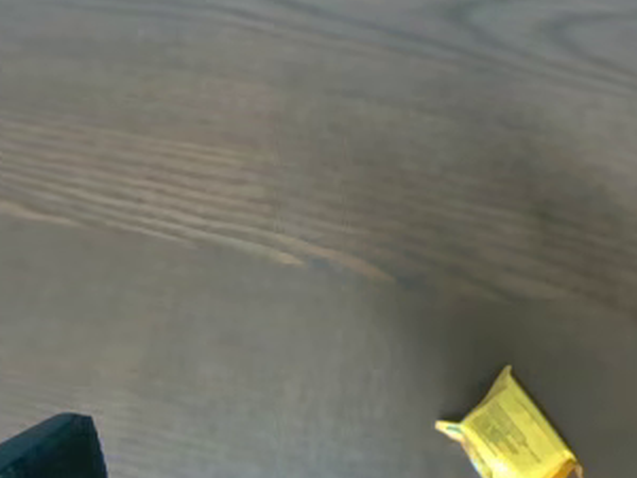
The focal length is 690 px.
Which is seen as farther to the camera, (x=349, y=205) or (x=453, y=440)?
(x=349, y=205)

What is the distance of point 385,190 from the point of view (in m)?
0.496

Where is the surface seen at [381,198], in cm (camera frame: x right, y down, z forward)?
(4.6, -2.9, 49.4)

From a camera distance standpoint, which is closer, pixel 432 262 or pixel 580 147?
pixel 432 262

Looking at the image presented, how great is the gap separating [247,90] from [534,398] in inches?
12.23

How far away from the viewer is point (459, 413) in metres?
0.425

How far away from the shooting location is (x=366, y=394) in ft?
1.424

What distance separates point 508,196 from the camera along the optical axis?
48.8 cm

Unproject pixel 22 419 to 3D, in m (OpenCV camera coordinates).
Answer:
(-0.174, 0.107, 0.444)

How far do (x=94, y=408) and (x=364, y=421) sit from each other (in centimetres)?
16.3

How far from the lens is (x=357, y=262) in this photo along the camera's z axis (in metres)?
0.473

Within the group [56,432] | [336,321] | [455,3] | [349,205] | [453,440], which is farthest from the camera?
[455,3]

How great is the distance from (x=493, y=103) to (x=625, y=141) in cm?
10.6

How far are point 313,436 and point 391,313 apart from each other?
0.301 ft

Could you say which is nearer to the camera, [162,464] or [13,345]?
[162,464]

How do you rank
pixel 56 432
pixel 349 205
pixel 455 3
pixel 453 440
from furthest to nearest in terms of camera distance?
1. pixel 455 3
2. pixel 349 205
3. pixel 453 440
4. pixel 56 432

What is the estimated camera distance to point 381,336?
1.475 ft

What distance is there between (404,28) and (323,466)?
34.8cm

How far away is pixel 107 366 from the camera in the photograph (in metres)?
0.455

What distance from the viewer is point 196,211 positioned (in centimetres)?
49.9

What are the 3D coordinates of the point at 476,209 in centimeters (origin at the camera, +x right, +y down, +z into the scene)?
(11.4, -2.1, 48.4)

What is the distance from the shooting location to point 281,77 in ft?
1.793

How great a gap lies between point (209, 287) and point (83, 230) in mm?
99
